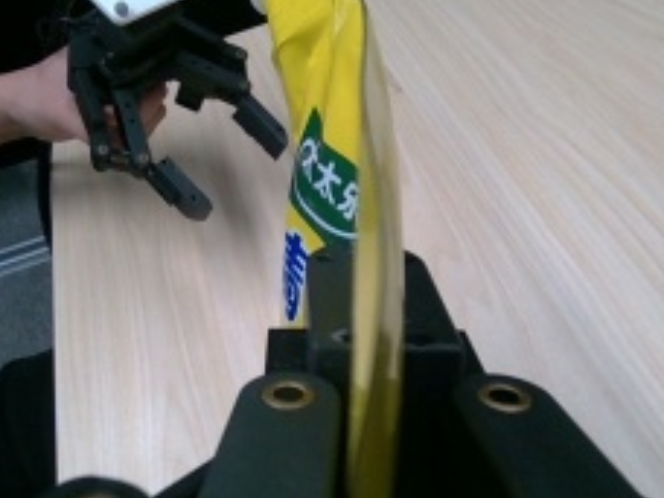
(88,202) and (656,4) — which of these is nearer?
(88,202)

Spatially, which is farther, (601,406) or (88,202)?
(88,202)

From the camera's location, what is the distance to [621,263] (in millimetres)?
368

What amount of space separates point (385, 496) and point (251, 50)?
54.9 cm

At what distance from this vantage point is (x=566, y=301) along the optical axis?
359 millimetres

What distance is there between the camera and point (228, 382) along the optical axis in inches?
14.19

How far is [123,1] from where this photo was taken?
0.325m

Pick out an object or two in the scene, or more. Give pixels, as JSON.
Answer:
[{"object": "pouch", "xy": [336, 115]}]

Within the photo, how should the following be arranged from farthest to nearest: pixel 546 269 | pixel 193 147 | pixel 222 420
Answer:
1. pixel 193 147
2. pixel 546 269
3. pixel 222 420

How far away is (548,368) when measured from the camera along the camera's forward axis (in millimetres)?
334

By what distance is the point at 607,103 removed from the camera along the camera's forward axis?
0.453 m

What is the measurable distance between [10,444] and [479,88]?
442 millimetres

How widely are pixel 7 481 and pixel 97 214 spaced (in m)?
0.204

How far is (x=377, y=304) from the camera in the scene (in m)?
0.078

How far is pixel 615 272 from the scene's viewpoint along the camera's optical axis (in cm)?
36.5

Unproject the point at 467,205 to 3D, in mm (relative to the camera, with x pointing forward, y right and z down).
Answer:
(416, 87, -28)

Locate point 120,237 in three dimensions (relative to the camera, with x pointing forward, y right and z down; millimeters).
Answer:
(450, -153, -8)
